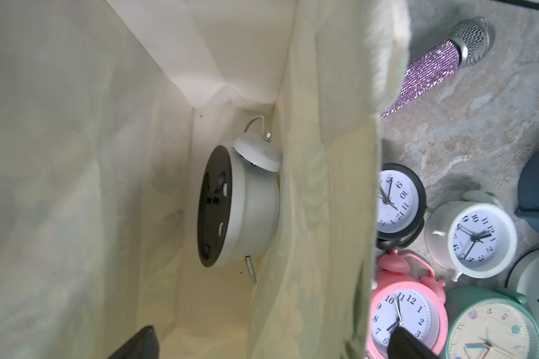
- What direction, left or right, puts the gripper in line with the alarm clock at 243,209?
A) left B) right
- A
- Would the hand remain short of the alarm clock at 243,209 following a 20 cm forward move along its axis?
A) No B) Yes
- A
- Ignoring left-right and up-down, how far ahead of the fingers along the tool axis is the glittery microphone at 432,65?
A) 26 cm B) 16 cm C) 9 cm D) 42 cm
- A
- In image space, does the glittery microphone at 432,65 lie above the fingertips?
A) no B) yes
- B
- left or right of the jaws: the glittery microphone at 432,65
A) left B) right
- B
